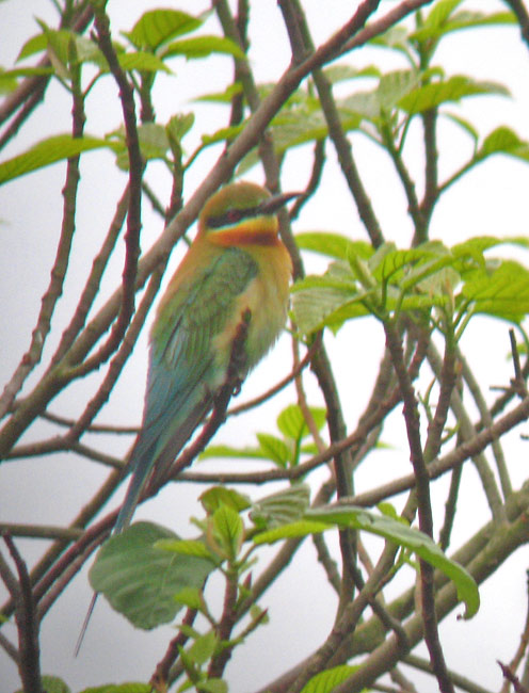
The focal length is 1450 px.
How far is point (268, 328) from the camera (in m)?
0.67
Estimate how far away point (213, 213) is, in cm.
71.2
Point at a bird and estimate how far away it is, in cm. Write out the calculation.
Location: (210, 325)
Edges: (76, 651), (268, 191)
Span in pixels = sqrt((268 - 76)^2 + (651 - 191)^2) = 498 px
Actual span ≈ 23.5 cm
Distance = focal length * actual span / span in pixels = 1450 * 23.5 / 498 = 68.4 cm
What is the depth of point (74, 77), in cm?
52.6
